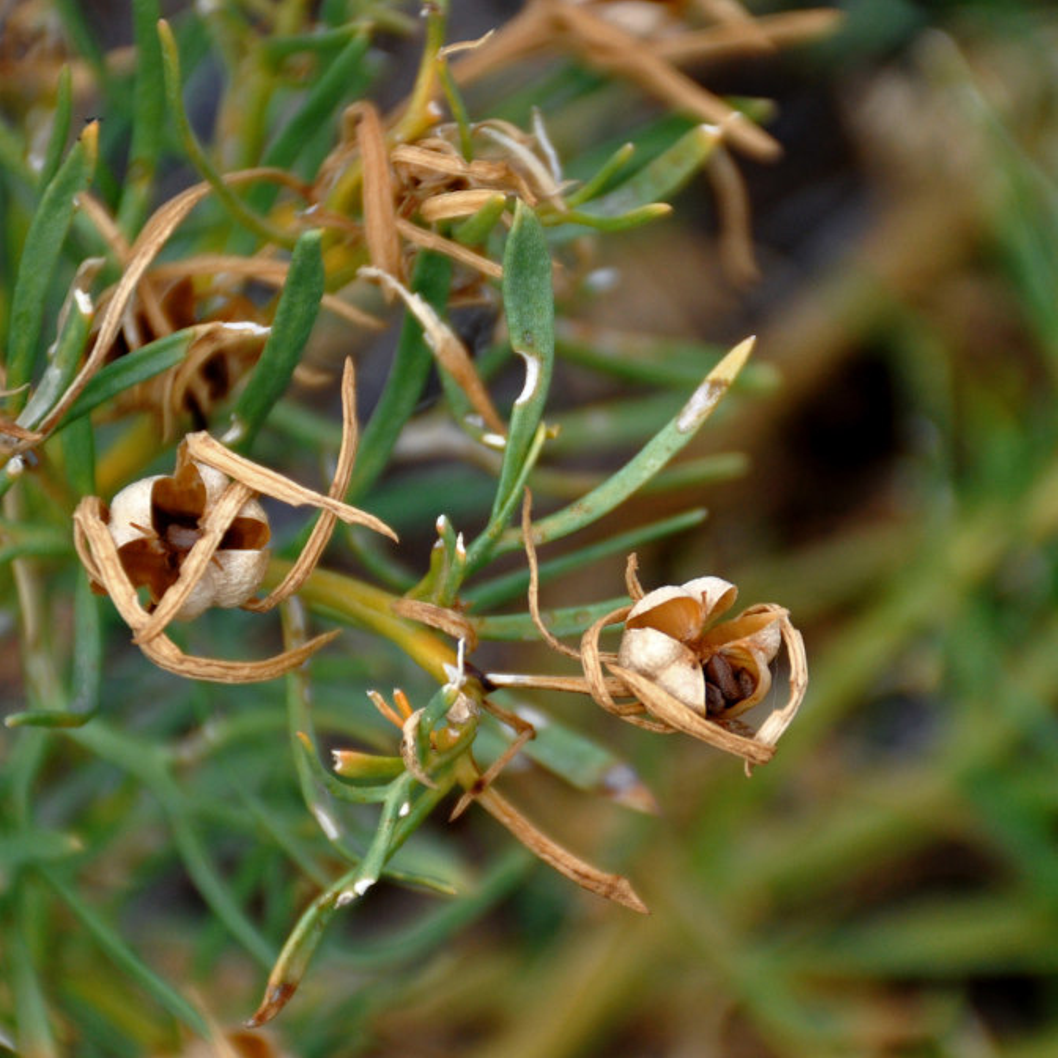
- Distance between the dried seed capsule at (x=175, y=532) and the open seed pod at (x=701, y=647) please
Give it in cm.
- 2.5 cm
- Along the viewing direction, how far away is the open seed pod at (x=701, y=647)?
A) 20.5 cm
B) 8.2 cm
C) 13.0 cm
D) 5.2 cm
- B
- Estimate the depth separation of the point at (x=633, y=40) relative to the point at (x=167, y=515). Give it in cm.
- 2.2 cm
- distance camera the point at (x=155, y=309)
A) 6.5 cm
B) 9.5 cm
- B
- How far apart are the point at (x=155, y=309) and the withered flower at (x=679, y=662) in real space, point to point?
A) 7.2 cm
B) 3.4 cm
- B
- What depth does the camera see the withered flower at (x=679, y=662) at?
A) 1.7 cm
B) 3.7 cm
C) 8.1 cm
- C
